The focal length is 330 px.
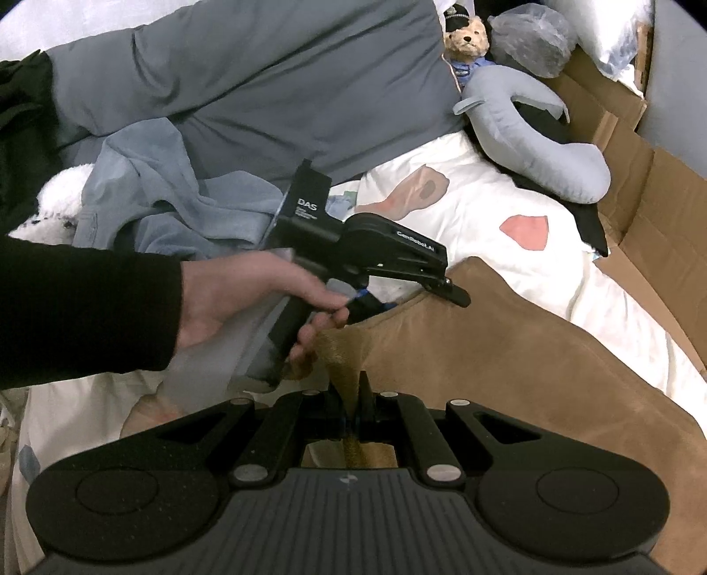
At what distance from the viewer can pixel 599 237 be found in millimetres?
432

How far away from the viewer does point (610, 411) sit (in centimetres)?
24.4

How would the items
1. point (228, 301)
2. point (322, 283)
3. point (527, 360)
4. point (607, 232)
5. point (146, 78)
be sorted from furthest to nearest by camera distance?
point (607, 232)
point (146, 78)
point (527, 360)
point (322, 283)
point (228, 301)

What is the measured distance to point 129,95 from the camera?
14.54 inches

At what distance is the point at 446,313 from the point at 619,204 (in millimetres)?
475

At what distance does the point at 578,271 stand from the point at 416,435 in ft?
1.354

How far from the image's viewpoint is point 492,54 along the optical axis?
0.515 metres

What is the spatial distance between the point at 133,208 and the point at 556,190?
57.8 centimetres

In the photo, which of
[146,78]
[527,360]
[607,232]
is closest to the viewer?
[527,360]

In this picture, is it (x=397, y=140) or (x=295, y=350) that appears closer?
(x=295, y=350)

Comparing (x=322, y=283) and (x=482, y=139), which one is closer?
(x=322, y=283)

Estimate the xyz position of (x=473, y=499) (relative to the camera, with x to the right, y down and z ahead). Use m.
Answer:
(0.023, 0.036, 0.050)

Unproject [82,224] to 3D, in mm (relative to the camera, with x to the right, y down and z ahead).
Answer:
(-340, -97, 310)

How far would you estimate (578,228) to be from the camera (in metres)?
0.418

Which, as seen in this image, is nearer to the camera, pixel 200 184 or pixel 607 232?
pixel 200 184

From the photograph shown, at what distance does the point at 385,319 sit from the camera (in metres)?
0.345

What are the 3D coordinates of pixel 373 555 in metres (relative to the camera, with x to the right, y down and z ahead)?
(0.003, 0.037, 0.038)

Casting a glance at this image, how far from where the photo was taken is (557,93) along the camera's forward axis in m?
0.482

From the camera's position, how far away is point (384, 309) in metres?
0.363

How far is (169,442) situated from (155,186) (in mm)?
372

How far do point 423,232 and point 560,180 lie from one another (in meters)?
0.240

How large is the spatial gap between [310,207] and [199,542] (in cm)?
25.3

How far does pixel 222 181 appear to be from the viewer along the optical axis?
1.343ft
